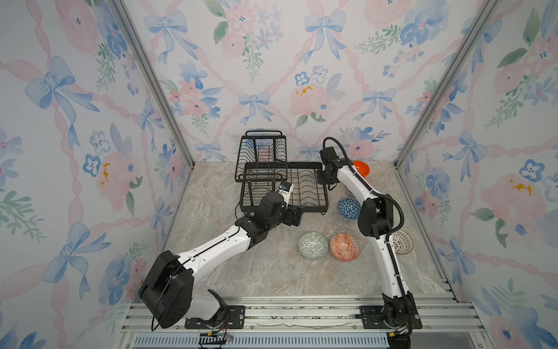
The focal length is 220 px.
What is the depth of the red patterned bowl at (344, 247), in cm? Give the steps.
Endpoints: (333, 236), (355, 258)
Real span ≈ 12.1 cm
Span in the image = √((355 - 333)² + (258 - 236)²) = 31 px
Depth = focal length × real span / span in the image = 220 × 12.1 / 31 = 85.9 cm
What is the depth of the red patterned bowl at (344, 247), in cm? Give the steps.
Endpoints: (334, 256), (353, 238)
Real span ≈ 10.8 cm
Span in the image = √((353 - 334)² + (256 - 238)²) = 26 px
Depth = focal length × real span / span in the image = 220 × 10.8 / 26 = 91.4 cm
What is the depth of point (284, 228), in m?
0.975
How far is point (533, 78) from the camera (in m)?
0.588
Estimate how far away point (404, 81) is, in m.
0.908
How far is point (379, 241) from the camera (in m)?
0.675
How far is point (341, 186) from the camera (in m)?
1.122
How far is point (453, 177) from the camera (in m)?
0.875
